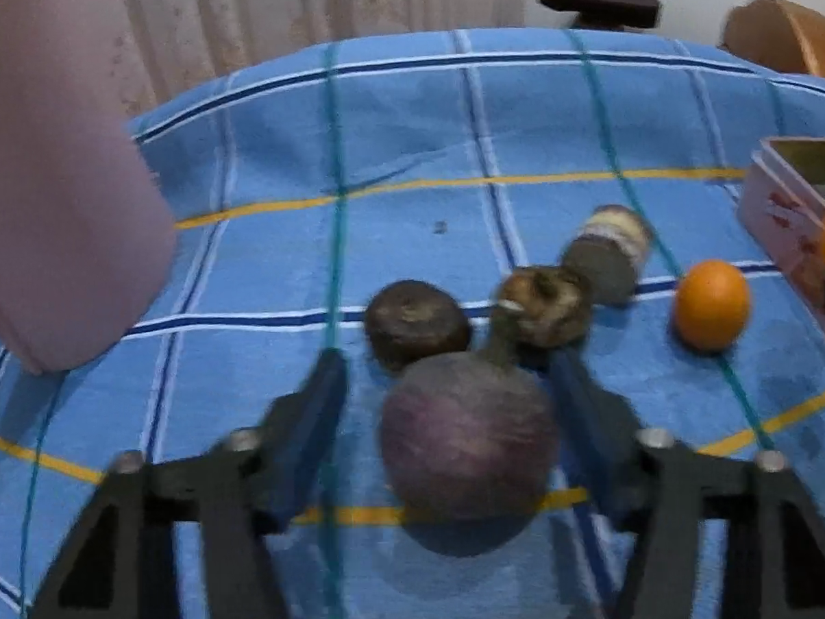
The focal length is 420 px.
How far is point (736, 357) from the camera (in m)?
0.142
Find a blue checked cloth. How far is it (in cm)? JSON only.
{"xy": [438, 114], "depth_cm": 22.7}
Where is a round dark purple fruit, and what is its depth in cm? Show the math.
Location: (412, 321)
Endpoints: (368, 338), (459, 305)
Size in the image = √((459 - 368)² + (338 - 305)²) = 97 px
Physical size ≈ 3.4 cm
Distance from the camera = focal length × physical size / size in the image = 420 × 3.4 / 97 = 14.7 cm
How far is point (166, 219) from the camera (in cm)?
20.1
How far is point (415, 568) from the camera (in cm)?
9.7
